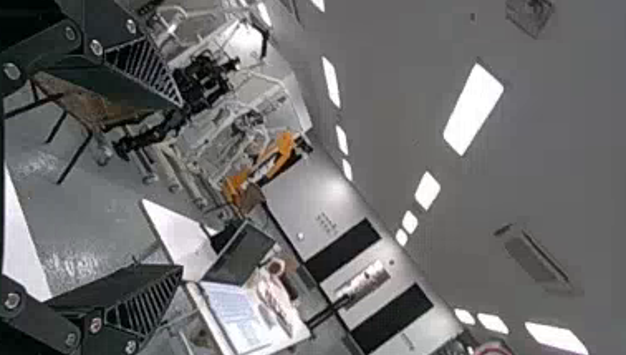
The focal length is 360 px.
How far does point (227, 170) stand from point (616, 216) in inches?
196.94

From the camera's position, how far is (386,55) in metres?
3.885

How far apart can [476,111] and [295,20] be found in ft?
12.141

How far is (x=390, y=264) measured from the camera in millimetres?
9061

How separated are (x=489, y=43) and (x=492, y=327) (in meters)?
6.259

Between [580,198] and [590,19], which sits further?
[580,198]

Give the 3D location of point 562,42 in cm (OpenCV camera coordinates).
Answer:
(134.6, -73.0, 196.8)

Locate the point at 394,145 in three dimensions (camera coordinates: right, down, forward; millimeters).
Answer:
(1211, -477, 5366)

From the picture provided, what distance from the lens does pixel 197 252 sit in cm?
126.1

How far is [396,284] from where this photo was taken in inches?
354.01

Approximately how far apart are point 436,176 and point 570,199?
6.880ft

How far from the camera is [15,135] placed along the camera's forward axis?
205.7 centimetres

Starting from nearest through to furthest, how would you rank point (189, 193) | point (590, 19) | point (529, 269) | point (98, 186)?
point (590, 19)
point (98, 186)
point (529, 269)
point (189, 193)

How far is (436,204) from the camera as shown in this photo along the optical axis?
5.452 meters

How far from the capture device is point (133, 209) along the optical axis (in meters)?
2.800

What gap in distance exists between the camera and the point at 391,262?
9071 mm

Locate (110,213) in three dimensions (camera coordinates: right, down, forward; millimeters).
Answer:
(-1416, 249, 2463)

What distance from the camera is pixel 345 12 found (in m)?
4.078

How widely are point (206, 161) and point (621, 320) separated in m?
5.161

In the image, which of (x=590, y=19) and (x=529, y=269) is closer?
(x=590, y=19)

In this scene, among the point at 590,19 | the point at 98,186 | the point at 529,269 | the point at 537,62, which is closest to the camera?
the point at 590,19

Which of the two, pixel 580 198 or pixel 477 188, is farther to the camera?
pixel 477 188

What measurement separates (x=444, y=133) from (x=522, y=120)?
107.9 centimetres
